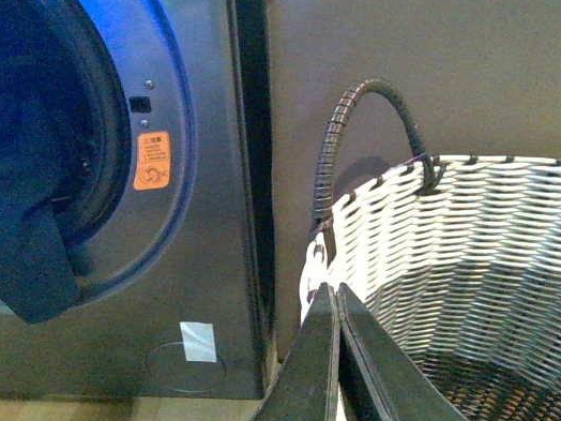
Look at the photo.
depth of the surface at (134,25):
36.0 cm.
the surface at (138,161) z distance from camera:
43.6 cm.
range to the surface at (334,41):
37.1 cm.
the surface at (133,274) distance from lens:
51.6 cm.
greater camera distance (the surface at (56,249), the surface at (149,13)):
The surface at (56,249).
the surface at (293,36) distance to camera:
37.4 cm.
